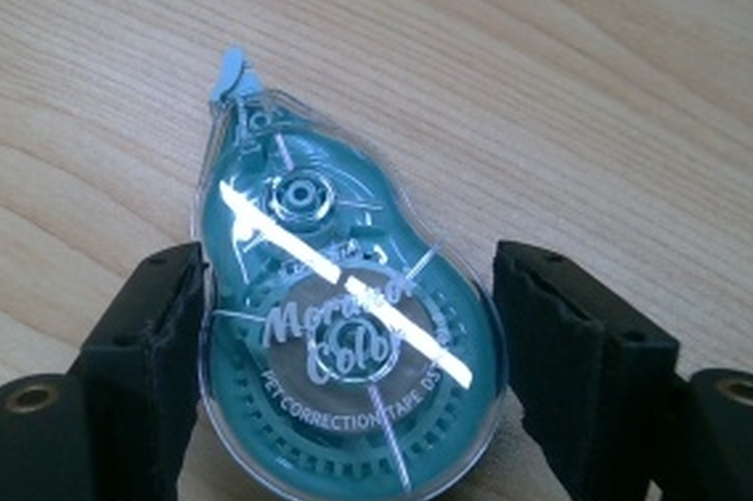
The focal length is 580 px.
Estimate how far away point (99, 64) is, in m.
0.14
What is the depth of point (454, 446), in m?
0.08
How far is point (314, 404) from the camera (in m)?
0.08
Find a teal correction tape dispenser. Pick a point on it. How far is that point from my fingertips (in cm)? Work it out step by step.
Where the fingertips would meet: pixel (344, 274), depth ≈ 11.2 cm
Teal correction tape dispenser: pixel (351, 364), depth ≈ 8.0 cm
Forward = object depth − fingertip depth = 8.0 − 11.2 = -3.2 cm
Right of the fingertips ≈ -0.2 cm
Down from the fingertips ≈ 1.1 cm
Straight-line distance = √(forward² + right² + down²) = √((-3.2)² + (-0.2)² + 1.1²) = 3.4 cm
